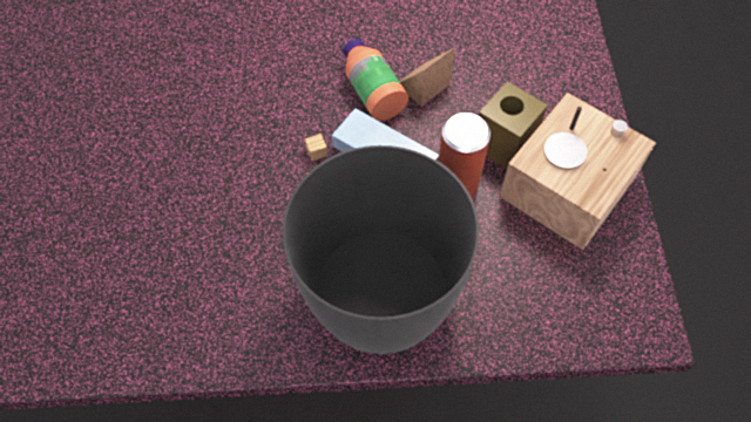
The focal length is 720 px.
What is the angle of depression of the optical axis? about 61 degrees
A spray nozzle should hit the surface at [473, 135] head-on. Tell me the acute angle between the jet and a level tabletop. about 90 degrees
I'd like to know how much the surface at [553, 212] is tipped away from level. about 90 degrees
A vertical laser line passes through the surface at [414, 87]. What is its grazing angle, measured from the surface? about 0 degrees
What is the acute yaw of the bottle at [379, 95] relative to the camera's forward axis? about 26 degrees
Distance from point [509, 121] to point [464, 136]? about 106 mm
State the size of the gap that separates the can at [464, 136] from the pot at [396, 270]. about 42 mm
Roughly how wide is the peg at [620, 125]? about 16 mm
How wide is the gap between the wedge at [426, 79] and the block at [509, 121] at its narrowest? about 84 mm
